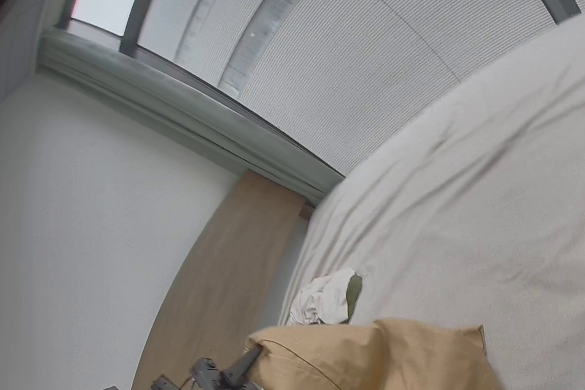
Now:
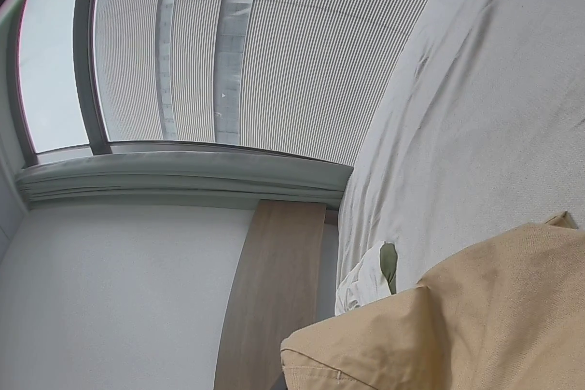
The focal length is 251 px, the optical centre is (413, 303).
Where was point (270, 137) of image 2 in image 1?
[283, 118]
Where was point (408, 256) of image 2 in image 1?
[371, 295]
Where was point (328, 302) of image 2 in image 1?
[279, 292]
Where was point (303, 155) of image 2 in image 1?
[305, 147]
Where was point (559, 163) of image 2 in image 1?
[483, 297]
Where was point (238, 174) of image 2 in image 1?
[240, 139]
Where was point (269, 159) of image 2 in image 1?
[274, 138]
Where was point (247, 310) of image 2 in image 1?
[202, 272]
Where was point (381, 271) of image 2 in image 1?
[345, 295]
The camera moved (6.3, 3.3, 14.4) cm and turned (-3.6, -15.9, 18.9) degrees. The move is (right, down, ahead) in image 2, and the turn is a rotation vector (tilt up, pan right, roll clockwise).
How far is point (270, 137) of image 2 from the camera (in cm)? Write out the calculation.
Match in image 1: (283, 118)
Lens distortion: too large to triangulate
Estimated depth: about 102.8 cm
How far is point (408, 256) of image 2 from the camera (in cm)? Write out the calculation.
Match in image 1: (371, 295)
Lens distortion: small
With the camera's turn undone = (371, 295) rotated by (3.6, 15.9, -18.9) degrees = (437, 282)
Parallax in x = 437 - 408 = 29 px
Pixels from centre = 437 - 413 = 24 px
Depth = (focal length * move right - pixels from centre * move ahead) / parallax = (251 * 6.3 - 24 * 14.4) / 29 = (1581.3 - 345.6) / 29 = 1235.7 / 29 = 42.6 cm
